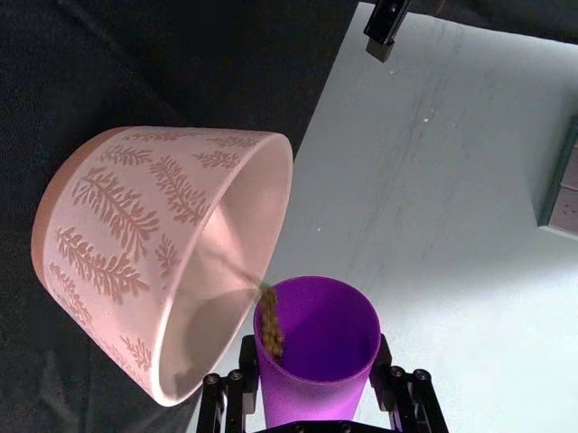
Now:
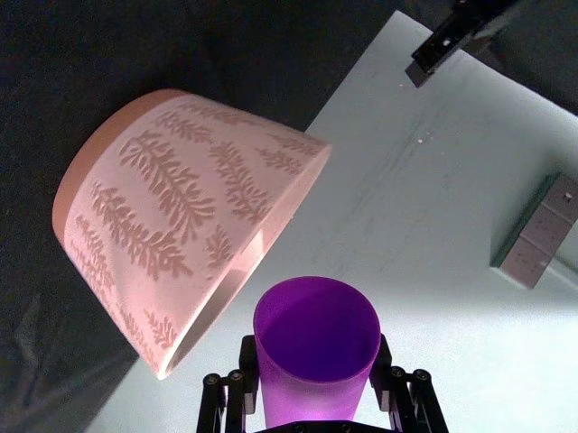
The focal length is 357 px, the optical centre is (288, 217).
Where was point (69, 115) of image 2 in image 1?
[15, 171]
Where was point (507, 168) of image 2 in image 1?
[526, 121]
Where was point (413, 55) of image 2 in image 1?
[365, 32]
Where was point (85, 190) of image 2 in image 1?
[50, 237]
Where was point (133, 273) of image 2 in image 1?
[102, 303]
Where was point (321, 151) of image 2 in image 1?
[262, 140]
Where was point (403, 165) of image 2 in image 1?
[416, 148]
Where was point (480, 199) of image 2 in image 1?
[507, 160]
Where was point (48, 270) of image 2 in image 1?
[53, 324]
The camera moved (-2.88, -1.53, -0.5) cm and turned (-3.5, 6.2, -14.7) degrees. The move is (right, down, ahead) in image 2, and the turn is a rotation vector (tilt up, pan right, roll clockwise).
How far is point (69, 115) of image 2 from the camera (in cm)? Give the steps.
Match in image 1: (15, 171)
Lens distortion: small
With the camera's turn undone = (15, 171) rotated by (3.5, -6.2, 14.7) degrees = (-30, 62)
Parallax in x = -30 − 69 = -99 px
Pixels from centre = -30 − 288 = -318 px
Depth = (focal length × move right − pixels from centre × move ahead) / parallax = (357 × (-2.88) − (-318) × (-0.5)) / (-99) = (-1028.16 − 159) / (-99) = -1187.16 / (-99) = 12.0 cm
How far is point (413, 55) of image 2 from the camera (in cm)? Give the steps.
Match in image 1: (365, 32)
Lens distortion: small
With the camera's turn undone = (365, 32) rotated by (3.5, -6.2, 14.7) degrees = (375, 30)
Parallax in x = 375 − 413 = -38 px
Pixels from centre = 375 − 288 = 87 px
Depth = (focal length × move right − pixels from centre × move ahead) / parallax = (357 × (-2.88) − 87 × (-0.5)) / (-38) = (-1028.16 − (-43.5)) / (-38) = -984.66 / (-38) = 25.9 cm
